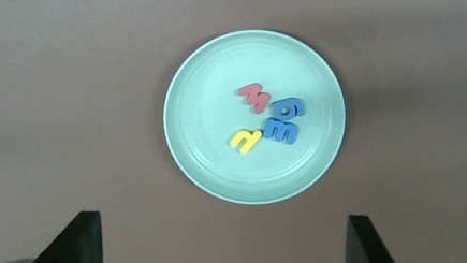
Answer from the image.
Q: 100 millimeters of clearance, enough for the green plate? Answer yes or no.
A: no
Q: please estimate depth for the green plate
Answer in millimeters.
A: 477 millimeters
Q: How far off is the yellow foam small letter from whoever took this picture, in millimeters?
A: 479 millimeters
